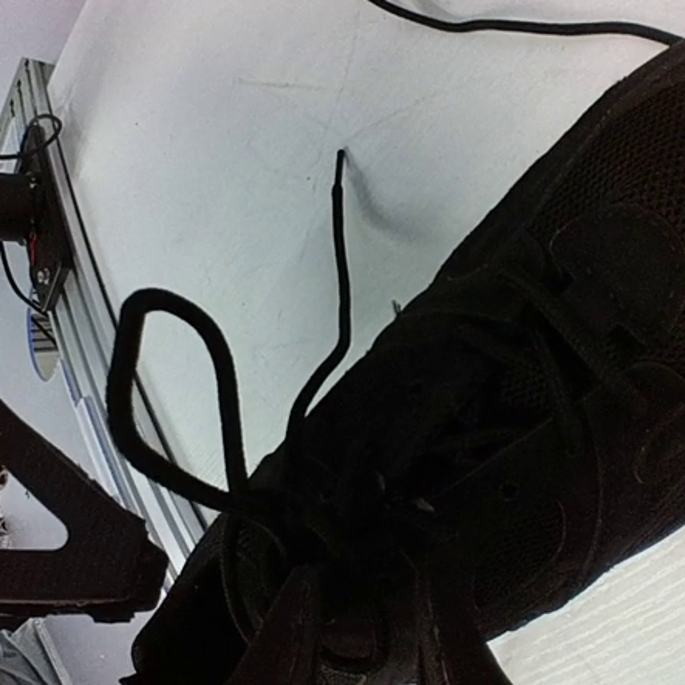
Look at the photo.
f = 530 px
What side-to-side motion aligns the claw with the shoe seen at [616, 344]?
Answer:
4.6 centimeters to the right.
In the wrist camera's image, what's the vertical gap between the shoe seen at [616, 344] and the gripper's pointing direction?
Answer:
3.9 centimeters up.
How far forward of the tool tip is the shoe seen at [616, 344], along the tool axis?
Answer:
2.3 centimeters.
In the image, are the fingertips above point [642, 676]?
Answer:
Yes.
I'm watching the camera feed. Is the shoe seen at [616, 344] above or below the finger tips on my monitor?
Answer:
Above.
